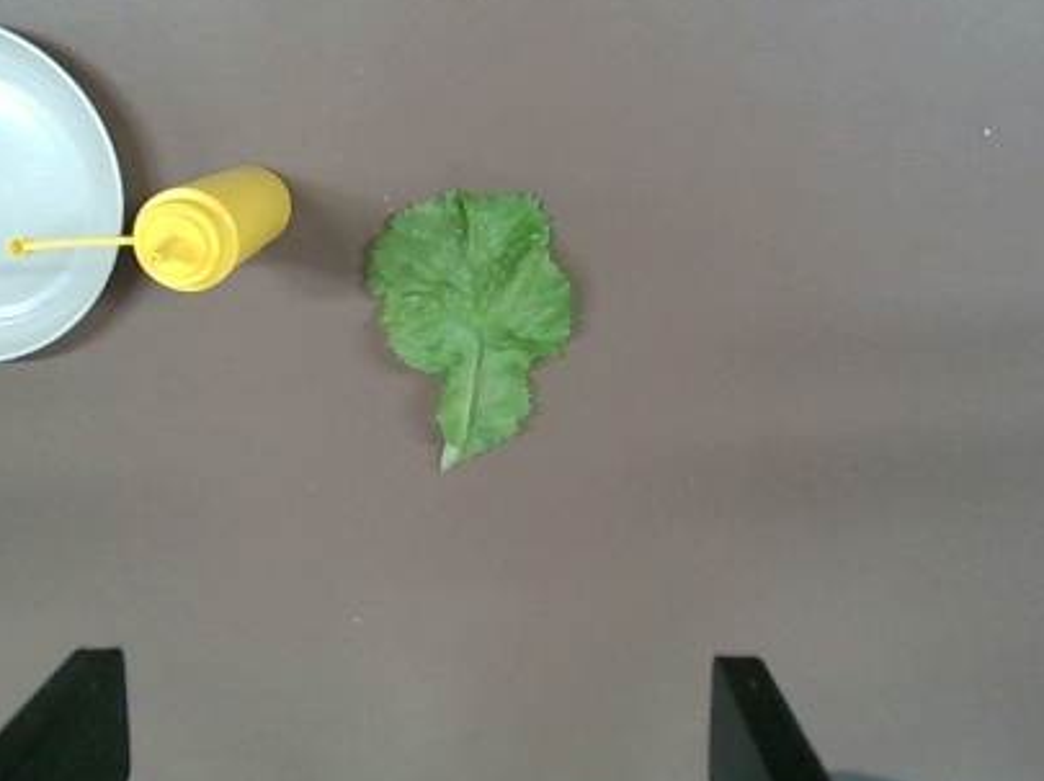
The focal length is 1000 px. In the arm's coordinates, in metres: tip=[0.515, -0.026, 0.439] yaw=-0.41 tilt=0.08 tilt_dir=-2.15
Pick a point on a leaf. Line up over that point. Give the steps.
Leaf: at (467, 284)
Spot straight below the gripper: (476, 280)
Gap right in the picture ≈ -0.004 m
Gap up in the picture ≈ -0.003 m
Picture right, in the arm's axes = (cos(yaw), sin(yaw)) = (cos(-0.41), sin(-0.41)) = (0.917, -0.399)
Picture up, in the arm's axes = (-sin(yaw), cos(yaw)) = (0.399, 0.917)
Move = gap right × picture right + gap up × picture up = -0.004 × (0.917, -0.399) + (-0.003) × (0.399, 0.917) = (-0.005, -0.001) m
Target = tip + move = (0.515, -0.026) + (-0.005, -0.001) = (0.510, -0.027) m
Length of the move = √((-0.005)² + (-0.001)²) = 0.005 m
Lined up to begin with (within 0.02 m)? 0.005 < 0.02, so yes
